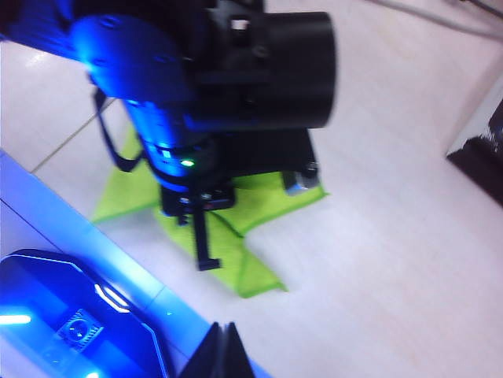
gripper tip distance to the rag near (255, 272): 267 mm
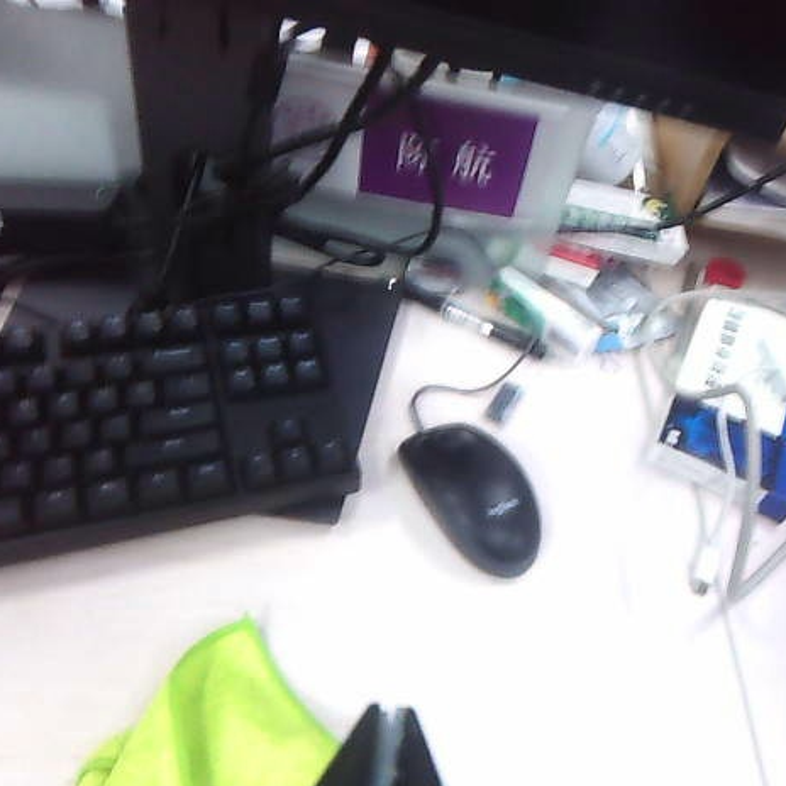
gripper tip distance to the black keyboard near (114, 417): 366 mm
